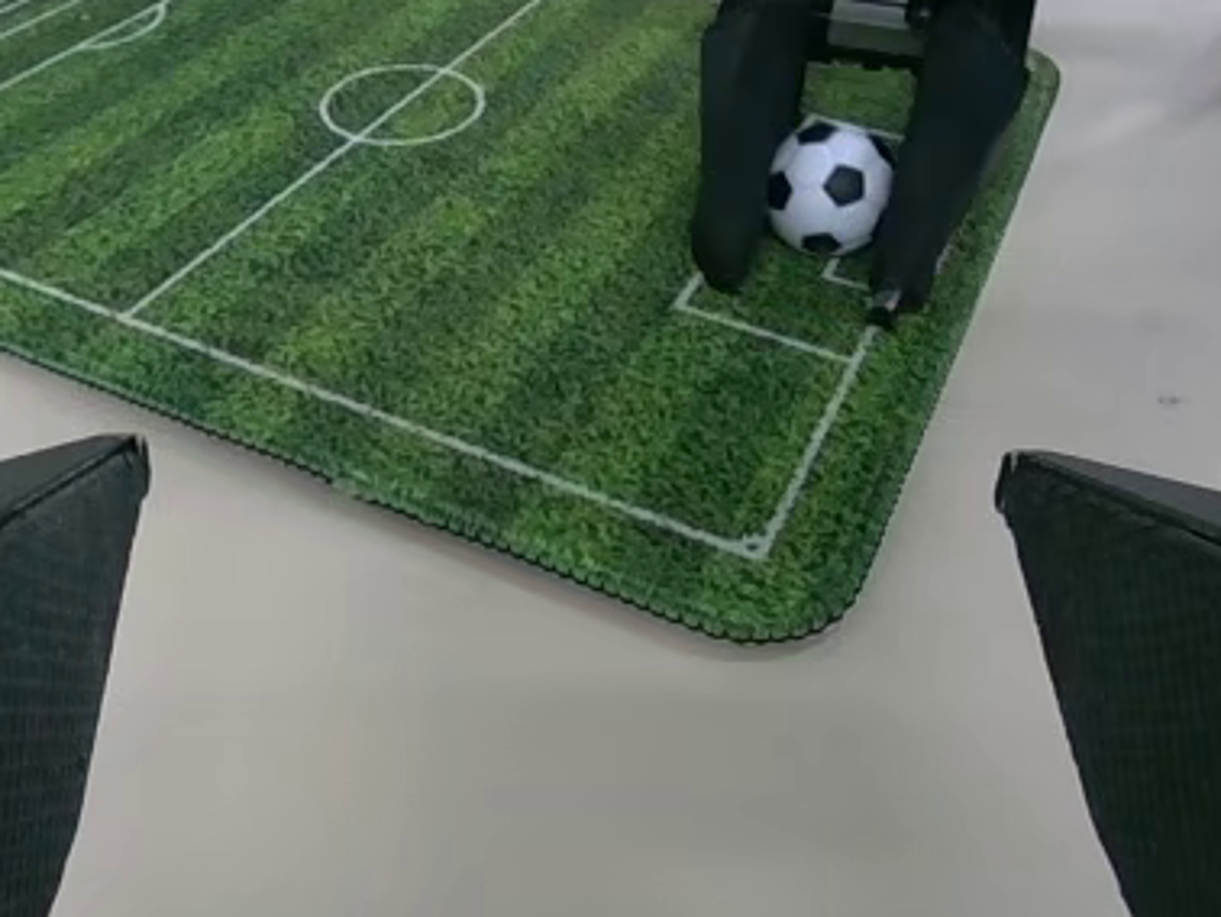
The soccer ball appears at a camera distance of 8.3 inches.
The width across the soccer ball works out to 0.8 inches.
